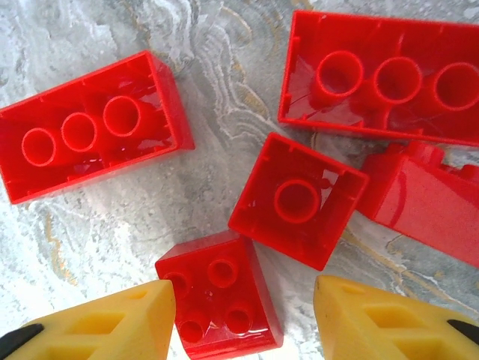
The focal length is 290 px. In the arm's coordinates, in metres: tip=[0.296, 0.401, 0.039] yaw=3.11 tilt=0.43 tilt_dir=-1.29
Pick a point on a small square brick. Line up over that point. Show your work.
Small square brick: at (221, 304)
Spot straight below the gripper: (244, 287)
Error right in the image ≈ -0.009 m
Error up in the image ≈ -0.005 m
Image right, in the arm's axes = (cos(yaw), sin(yaw)) = (cos(3.11), sin(3.11)) = (-1.000, 0.032)
Image up, in the arm's axes = (-sin(yaw), cos(yaw)) = (-0.032, -1.000)
Move = error right × image right + error up × image up = -0.009 × (-1.000, 0.032) + (-0.005) × (-0.032, -1.000) = (0.009, 0.005) m
Target = tip + move = (0.296, 0.401) + (0.009, 0.005) = (0.305, 0.406) m
Length of the move = √(0.009² + 0.005²) = 0.010 m
Lined up before the move (within 0.02 m)? 0.010 < 0.02, so yes
